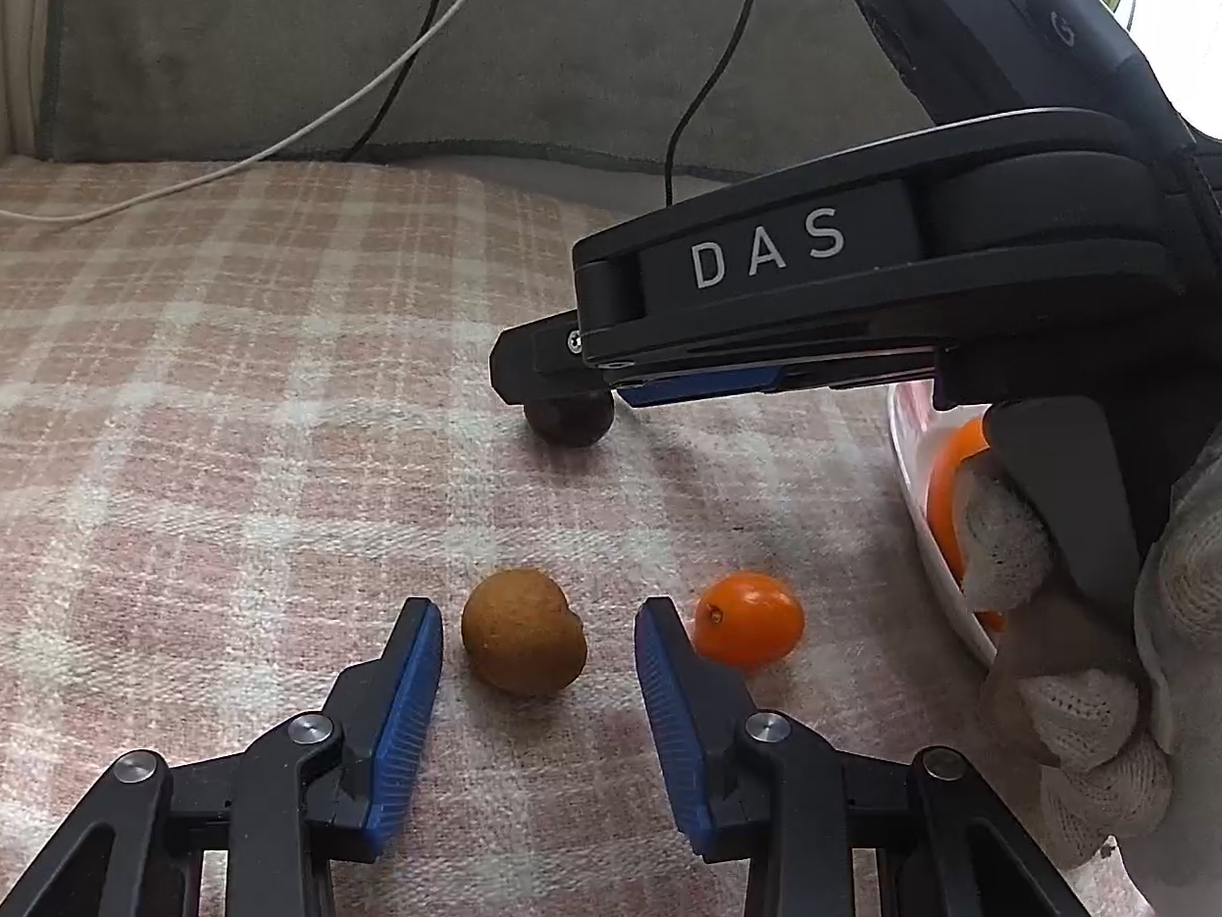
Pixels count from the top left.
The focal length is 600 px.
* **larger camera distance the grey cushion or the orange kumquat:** The grey cushion.
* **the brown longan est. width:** 0.9 inches.
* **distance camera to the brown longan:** 4.5 inches.
